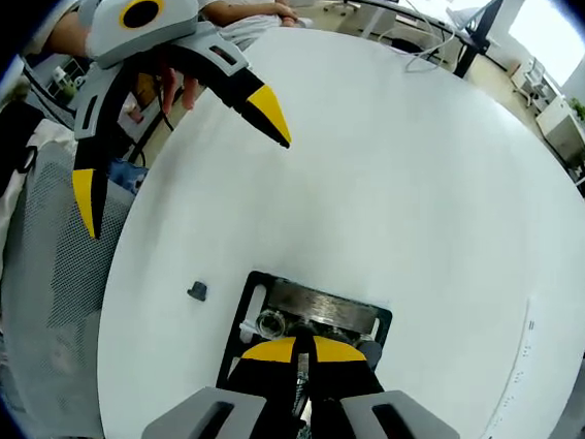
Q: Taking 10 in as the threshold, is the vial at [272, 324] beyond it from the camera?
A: no
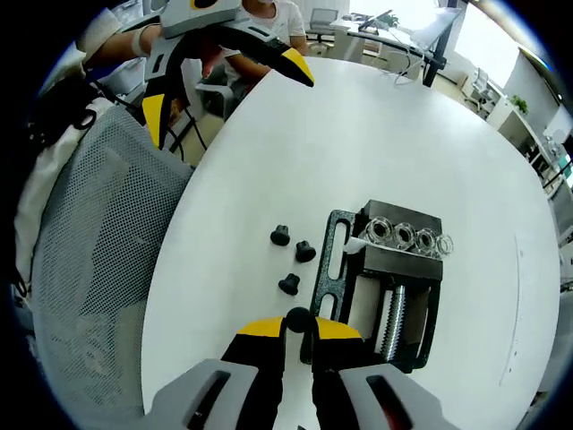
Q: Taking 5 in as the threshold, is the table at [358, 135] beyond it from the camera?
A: yes
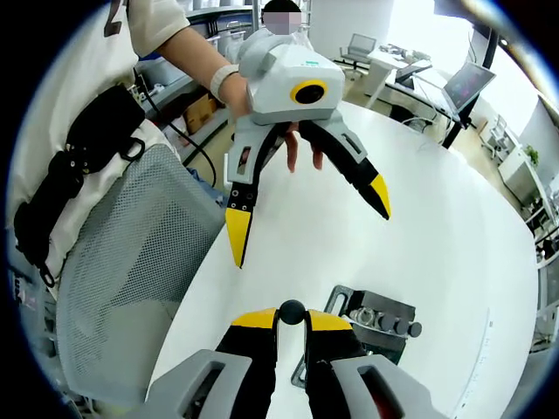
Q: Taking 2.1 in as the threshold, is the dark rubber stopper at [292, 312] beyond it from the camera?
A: yes
